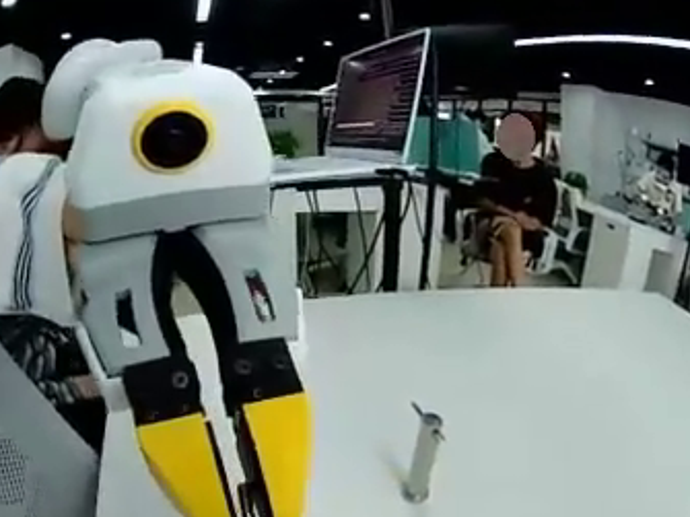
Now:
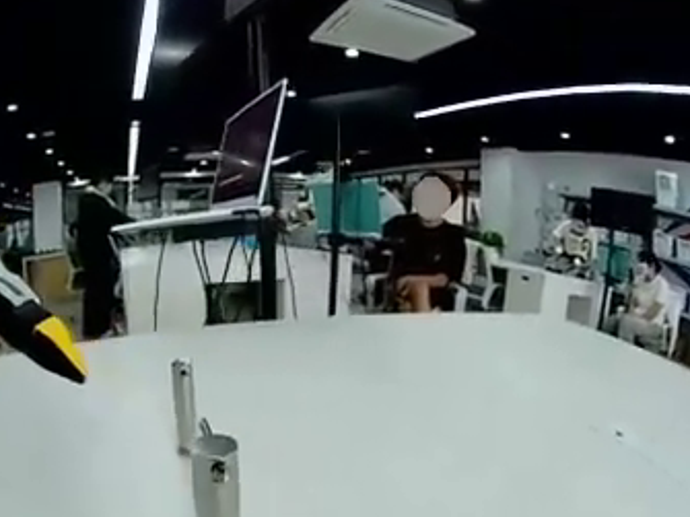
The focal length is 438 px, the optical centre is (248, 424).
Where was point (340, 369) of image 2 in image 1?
[510, 376]
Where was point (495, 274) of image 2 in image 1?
[580, 218]
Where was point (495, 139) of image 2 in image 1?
[577, 75]
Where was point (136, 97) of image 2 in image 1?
[201, 19]
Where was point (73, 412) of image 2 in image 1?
hidden
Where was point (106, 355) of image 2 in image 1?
hidden
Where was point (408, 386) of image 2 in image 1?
[574, 404]
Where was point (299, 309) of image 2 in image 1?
hidden
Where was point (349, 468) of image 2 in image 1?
out of view
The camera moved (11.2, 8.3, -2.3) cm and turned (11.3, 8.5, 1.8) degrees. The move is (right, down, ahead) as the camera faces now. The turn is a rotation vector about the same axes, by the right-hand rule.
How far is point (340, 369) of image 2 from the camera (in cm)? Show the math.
Match in image 1: (510, 376)
Lens distortion: too large to triangulate
Depth by eye ≈ 45.8 cm
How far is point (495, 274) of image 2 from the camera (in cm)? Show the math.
Match in image 1: (580, 218)
Lens distortion: too large to triangulate
Depth by eye ≈ 305.1 cm
